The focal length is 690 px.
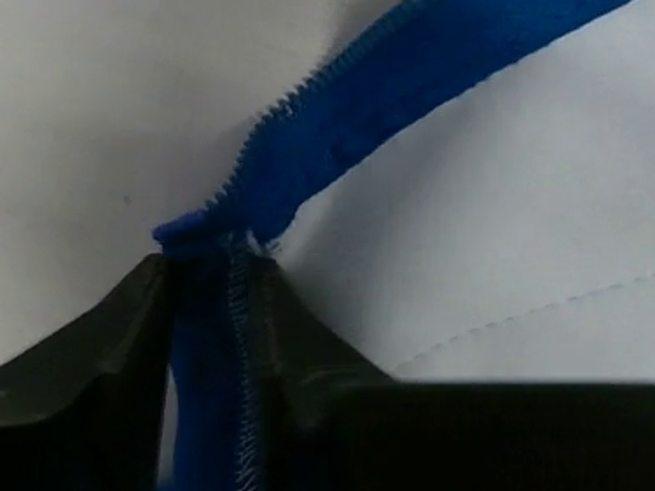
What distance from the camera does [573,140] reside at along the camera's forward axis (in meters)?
0.14

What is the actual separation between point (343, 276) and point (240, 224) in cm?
2.6

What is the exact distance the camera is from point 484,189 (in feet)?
0.48

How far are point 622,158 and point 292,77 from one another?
6.8 cm

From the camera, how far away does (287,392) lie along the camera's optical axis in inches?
3.06

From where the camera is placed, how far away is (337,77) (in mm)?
132

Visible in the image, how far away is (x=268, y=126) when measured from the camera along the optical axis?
0.447 ft

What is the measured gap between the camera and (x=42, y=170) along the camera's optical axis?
14.0 cm

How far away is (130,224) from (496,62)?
0.08 meters

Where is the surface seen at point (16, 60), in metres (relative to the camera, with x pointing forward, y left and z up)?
(0.131, 0.063, 0.038)

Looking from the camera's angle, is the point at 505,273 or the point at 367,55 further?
the point at 505,273

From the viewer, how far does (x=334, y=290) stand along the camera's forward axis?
0.15 metres

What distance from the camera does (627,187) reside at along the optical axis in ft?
0.48

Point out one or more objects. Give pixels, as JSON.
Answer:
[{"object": "blue zipper band", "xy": [475, 32]}]

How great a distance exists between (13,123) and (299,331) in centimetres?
8.0

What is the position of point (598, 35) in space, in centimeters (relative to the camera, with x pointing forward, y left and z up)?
(13.5, -5.1, 4.0)
